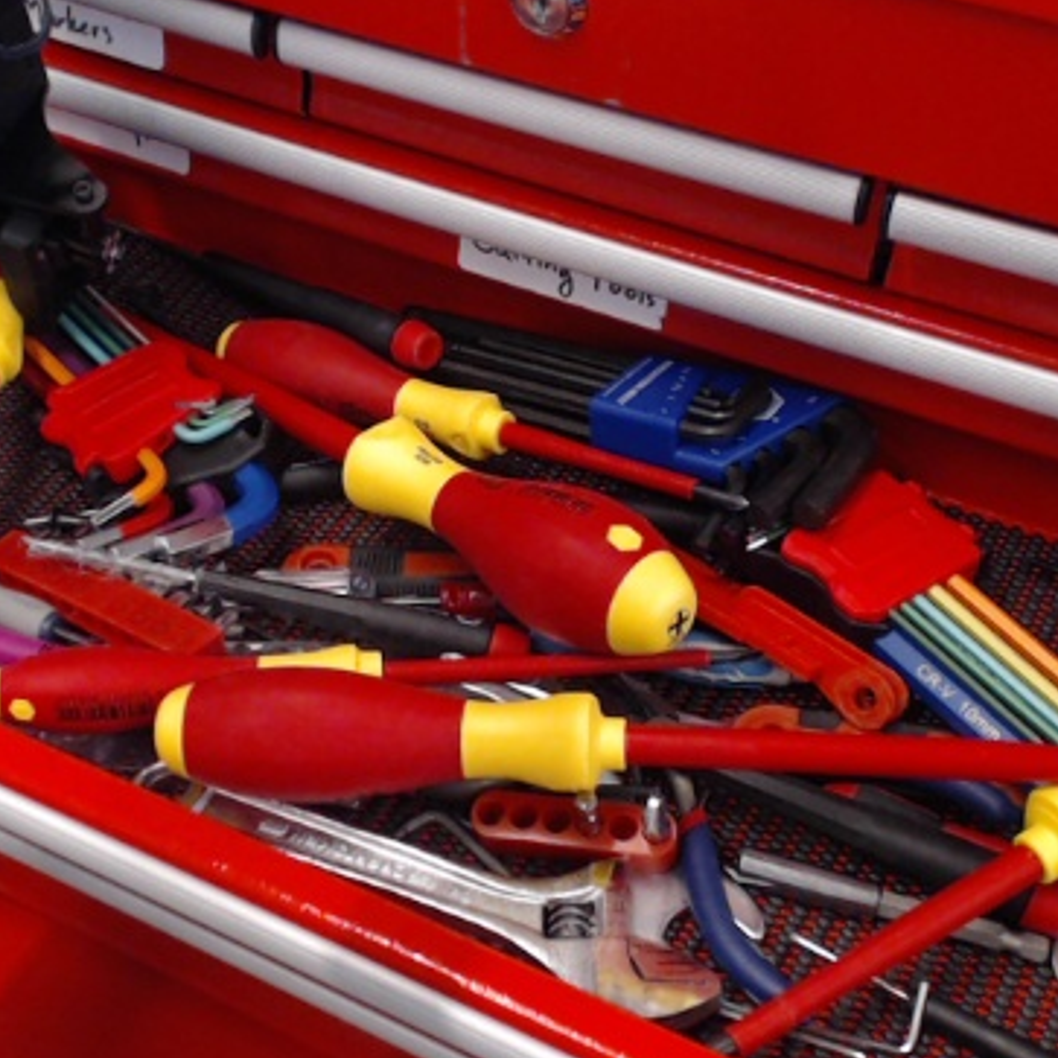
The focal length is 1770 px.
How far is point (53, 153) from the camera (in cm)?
51.5
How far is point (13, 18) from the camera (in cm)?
49.8
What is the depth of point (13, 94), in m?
0.512
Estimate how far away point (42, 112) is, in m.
0.523
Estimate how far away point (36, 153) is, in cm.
51.5
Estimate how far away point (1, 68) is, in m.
0.502
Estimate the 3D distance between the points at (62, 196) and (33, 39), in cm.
4.7
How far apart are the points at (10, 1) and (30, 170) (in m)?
0.046
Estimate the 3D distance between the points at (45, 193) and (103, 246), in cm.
2.3
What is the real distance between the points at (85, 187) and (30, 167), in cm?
1.9
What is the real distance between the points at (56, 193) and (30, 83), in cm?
3.8
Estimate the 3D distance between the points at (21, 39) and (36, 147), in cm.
3.0
